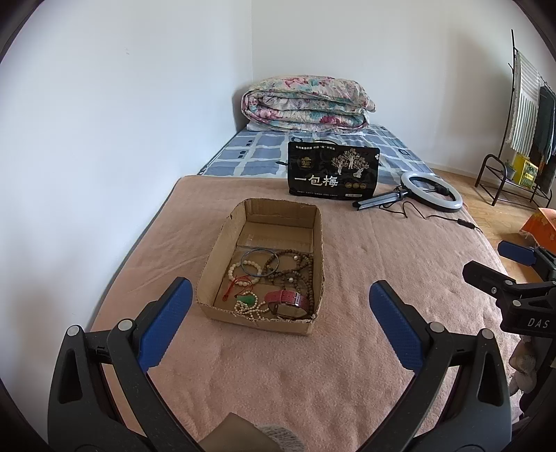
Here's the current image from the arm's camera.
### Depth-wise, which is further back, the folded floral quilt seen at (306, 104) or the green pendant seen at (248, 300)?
The folded floral quilt sits farther back.

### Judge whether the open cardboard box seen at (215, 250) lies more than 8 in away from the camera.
Yes.

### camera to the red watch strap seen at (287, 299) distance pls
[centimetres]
That's 27.1 cm.

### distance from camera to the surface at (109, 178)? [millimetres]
Maybe 342 mm.

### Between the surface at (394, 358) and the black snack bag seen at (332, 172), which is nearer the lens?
The closer one is the surface at (394, 358).

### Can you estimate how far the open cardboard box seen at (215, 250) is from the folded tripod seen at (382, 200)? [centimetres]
Close to 44.5 cm.

